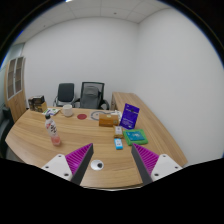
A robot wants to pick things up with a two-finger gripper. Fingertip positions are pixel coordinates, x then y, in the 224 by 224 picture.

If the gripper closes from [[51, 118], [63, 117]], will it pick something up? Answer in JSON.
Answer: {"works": false, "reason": "finger_hits_object"}

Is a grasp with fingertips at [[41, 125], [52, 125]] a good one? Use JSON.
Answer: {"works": false, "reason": "misses"}

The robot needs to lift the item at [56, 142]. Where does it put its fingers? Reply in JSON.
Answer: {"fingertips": [[44, 121], [52, 117]]}

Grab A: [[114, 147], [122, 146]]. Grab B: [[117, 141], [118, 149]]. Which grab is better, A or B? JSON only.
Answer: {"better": "A", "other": "finger_hits_object"}

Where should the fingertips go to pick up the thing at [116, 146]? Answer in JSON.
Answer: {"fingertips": [[113, 145], [122, 144]]}

